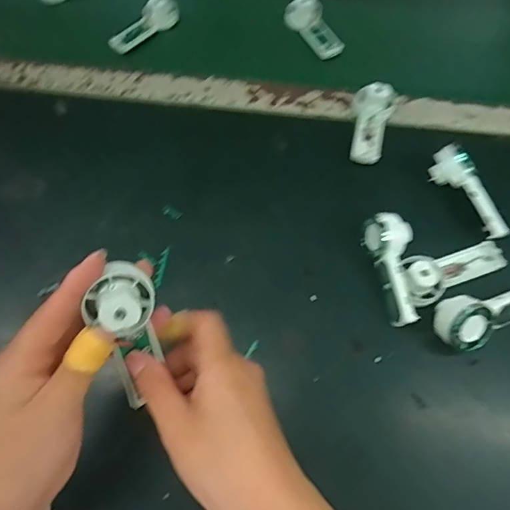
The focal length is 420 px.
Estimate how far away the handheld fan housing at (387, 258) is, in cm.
34.7
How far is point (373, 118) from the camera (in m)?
0.405
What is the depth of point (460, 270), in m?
0.332
